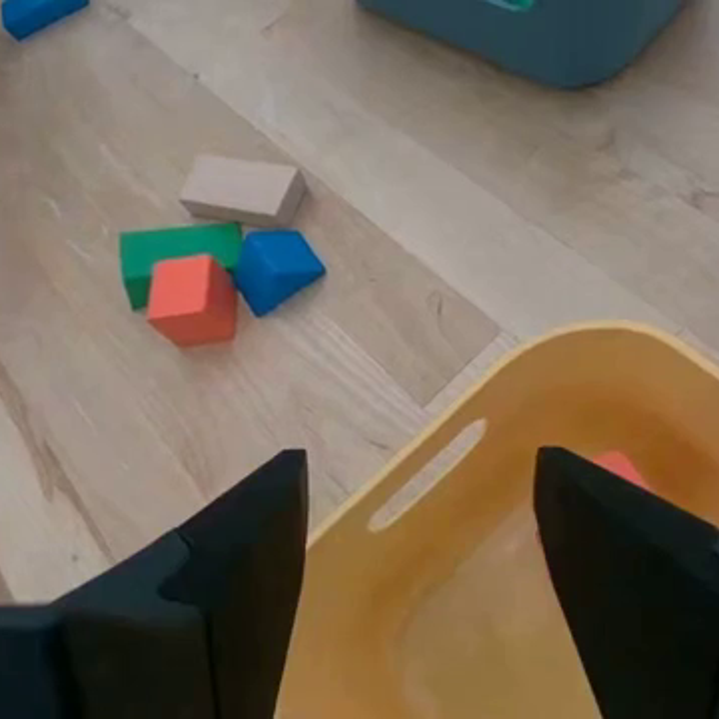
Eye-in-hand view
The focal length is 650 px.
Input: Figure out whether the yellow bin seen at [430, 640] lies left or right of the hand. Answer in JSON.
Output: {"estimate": "right"}
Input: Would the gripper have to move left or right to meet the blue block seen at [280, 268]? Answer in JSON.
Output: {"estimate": "left"}
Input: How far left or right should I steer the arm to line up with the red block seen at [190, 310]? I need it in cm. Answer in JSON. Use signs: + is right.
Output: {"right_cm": -8}
